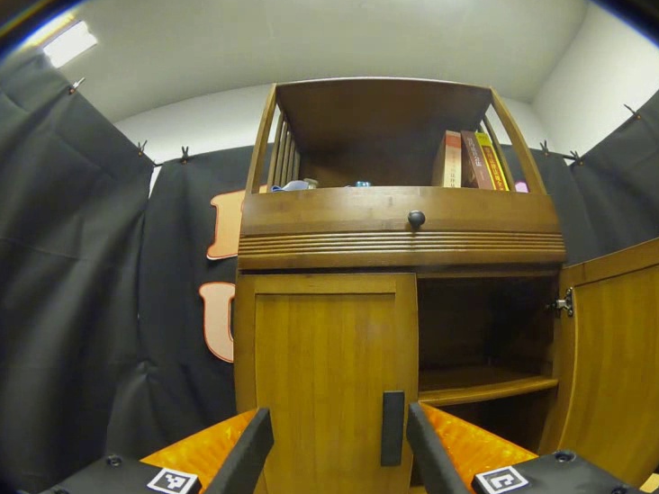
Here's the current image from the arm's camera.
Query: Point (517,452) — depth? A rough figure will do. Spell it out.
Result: Sixty-seven millimetres
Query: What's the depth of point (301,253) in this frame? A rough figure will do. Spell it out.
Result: Four hundred thirty-nine millimetres
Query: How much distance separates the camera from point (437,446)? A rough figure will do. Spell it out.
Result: Eighty-seven millimetres
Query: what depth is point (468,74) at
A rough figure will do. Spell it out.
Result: One thousand seven hundred sixty-six millimetres
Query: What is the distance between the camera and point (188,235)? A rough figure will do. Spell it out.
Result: One thousand sixty millimetres
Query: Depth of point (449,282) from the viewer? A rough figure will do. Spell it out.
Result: Four hundred forty-two millimetres
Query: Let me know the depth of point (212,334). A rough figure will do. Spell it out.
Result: Nine hundred four millimetres
